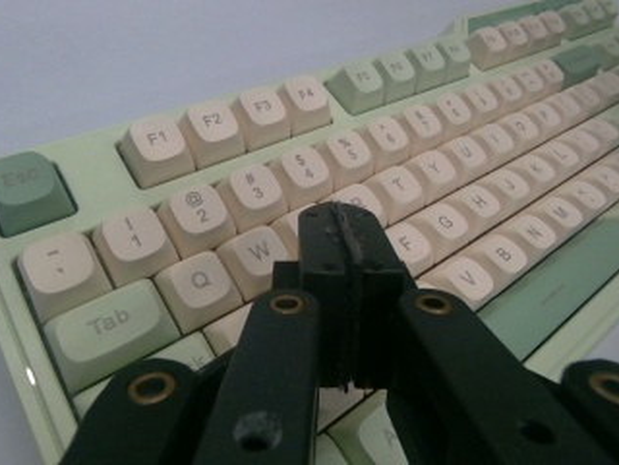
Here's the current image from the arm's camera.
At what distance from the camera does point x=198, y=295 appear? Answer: 105 mm
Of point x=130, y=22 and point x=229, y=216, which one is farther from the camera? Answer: Point x=130, y=22
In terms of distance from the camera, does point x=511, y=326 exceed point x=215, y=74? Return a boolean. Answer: False
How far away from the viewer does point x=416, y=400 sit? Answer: 69 mm
